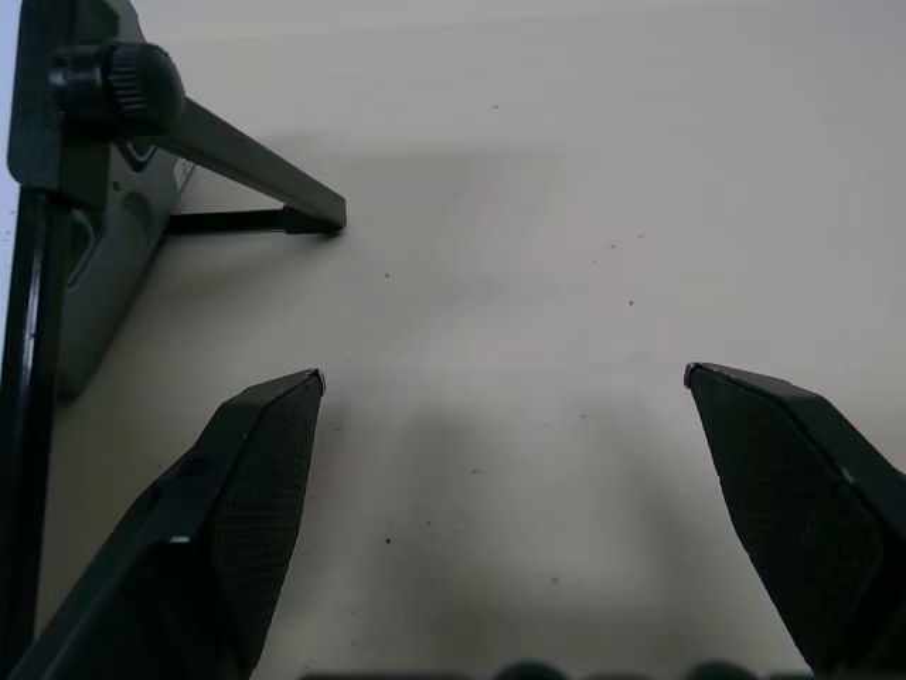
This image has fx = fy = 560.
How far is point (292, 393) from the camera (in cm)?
8.9
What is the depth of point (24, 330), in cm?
8.0
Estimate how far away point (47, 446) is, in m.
0.082
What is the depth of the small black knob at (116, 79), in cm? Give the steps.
Physical size ≈ 1.3 cm
Opposite edges: (116, 44), (118, 134)
Size in pixels = √((118 − 116)² + (134 − 44)²) = 90 px
Distance = focal length × physical size ÷ size in pixels = 560 × 1.3 ÷ 90 = 8.1 cm
